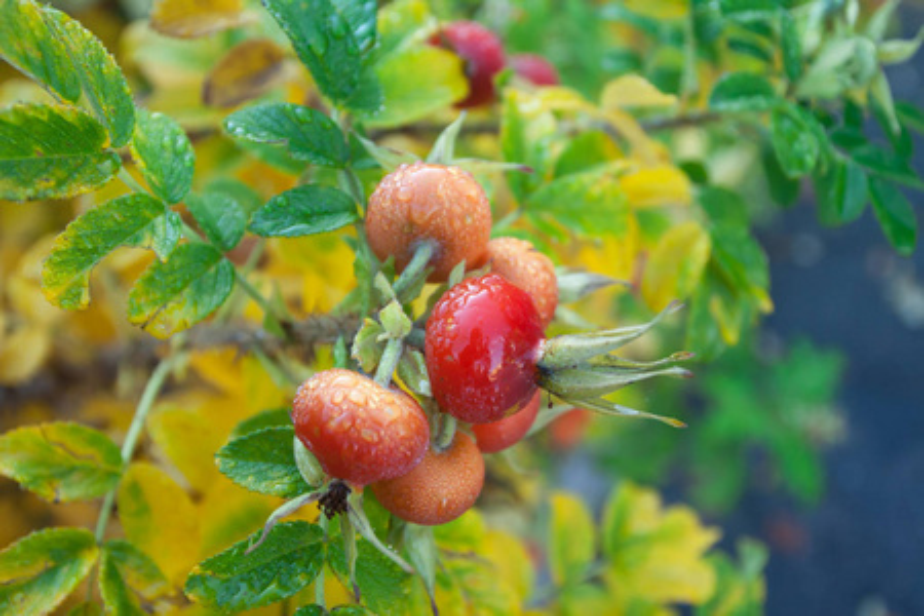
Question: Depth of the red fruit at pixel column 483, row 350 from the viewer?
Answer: 18.0 centimeters

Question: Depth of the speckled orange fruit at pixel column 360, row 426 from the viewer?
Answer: 17.6 centimeters

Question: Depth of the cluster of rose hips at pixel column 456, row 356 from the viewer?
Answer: 18.1 centimeters

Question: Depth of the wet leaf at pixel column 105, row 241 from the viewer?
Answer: 19.7 centimeters

